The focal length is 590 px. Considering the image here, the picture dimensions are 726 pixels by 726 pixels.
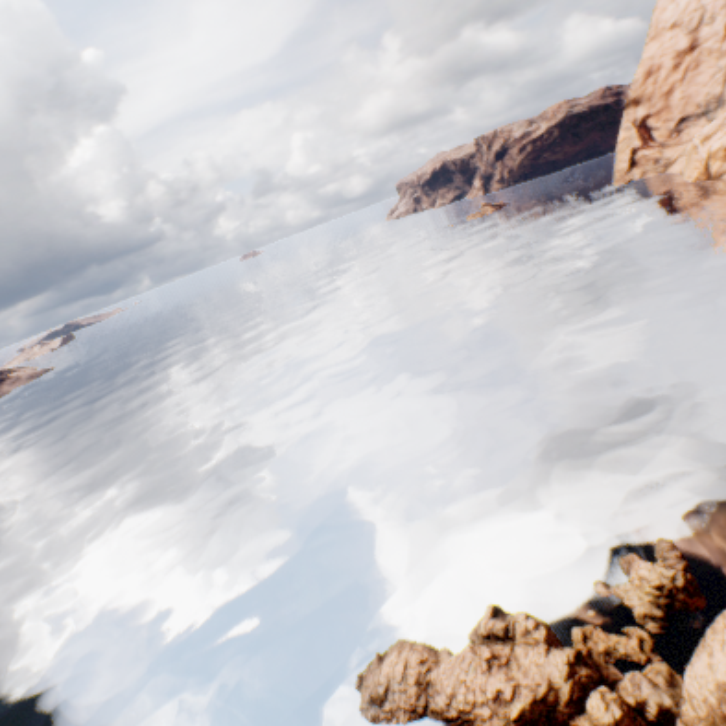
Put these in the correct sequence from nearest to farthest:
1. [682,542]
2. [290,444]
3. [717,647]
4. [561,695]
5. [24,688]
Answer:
[717,647], [561,695], [682,542], [24,688], [290,444]

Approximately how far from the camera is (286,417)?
136 ft

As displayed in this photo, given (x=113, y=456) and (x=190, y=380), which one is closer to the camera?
(x=113, y=456)

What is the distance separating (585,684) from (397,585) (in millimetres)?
7161

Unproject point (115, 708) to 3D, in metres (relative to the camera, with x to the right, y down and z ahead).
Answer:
(-8.15, 11.03, 20.01)

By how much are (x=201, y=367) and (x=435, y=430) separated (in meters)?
44.8

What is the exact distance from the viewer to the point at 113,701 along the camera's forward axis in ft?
66.8

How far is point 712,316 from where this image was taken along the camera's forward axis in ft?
109

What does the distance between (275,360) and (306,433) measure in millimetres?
23516

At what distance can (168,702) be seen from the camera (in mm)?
19476

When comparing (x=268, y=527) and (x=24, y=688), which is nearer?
(x=24, y=688)

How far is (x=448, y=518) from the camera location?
2384 cm

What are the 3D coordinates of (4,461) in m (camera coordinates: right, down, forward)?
(-37.27, 10.16, 59.20)

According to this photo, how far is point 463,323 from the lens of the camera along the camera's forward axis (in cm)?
4833

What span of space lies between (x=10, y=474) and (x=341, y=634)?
46.5 metres

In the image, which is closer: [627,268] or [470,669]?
[470,669]

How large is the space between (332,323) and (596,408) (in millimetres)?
41901

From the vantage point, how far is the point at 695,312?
113 ft

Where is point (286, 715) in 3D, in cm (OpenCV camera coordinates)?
(-226, 957, 1763)

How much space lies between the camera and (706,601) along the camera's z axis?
55.3 ft

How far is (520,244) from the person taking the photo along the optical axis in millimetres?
72110

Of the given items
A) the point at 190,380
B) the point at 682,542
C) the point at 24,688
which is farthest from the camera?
the point at 190,380

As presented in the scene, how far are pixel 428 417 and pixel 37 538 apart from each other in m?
25.0
